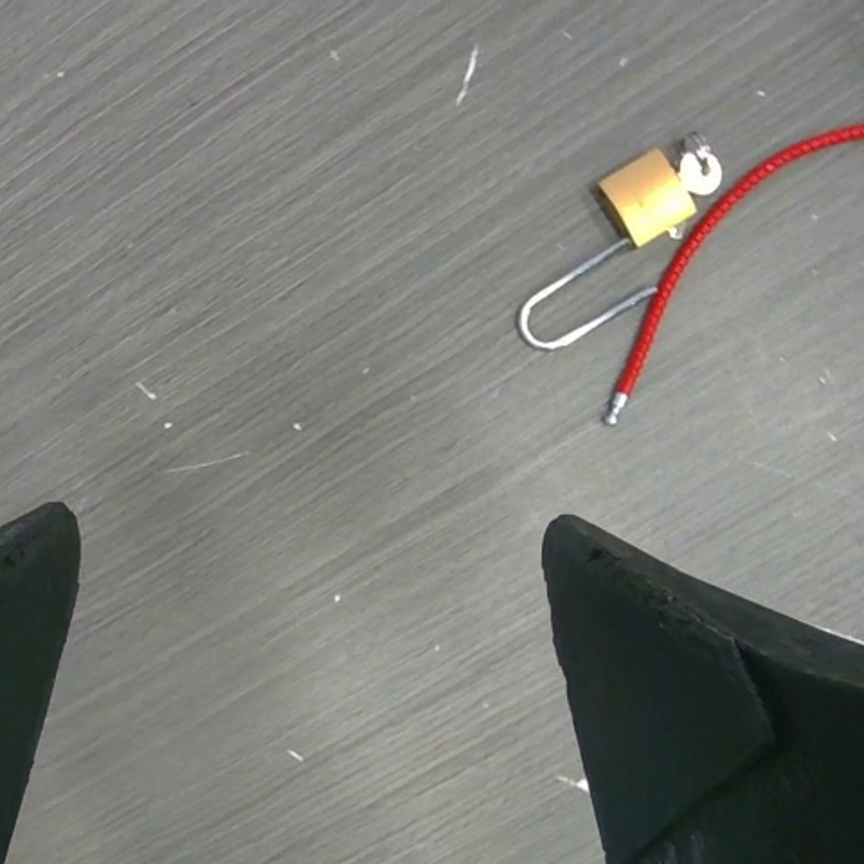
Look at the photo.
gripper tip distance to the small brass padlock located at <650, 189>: 225 mm
